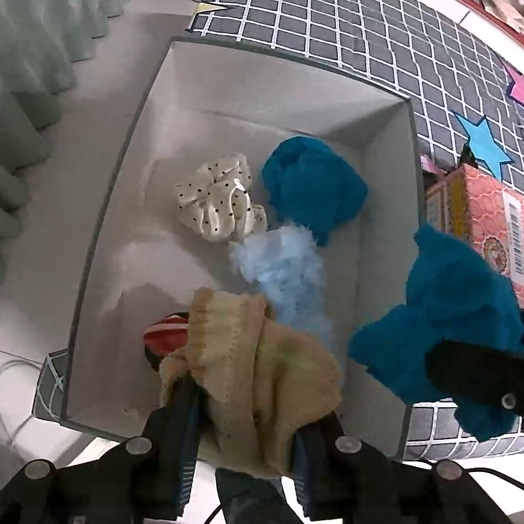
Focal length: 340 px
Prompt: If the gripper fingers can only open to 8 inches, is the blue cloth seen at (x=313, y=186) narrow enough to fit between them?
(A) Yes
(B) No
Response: (A)

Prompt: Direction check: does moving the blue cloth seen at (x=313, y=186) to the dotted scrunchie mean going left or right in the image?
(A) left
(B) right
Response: (A)

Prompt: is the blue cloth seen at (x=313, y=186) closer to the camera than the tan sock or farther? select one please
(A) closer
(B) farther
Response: (B)

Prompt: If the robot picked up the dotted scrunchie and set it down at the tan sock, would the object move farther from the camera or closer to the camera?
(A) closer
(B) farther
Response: (A)

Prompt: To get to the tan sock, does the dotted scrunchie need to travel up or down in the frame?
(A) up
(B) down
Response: (B)

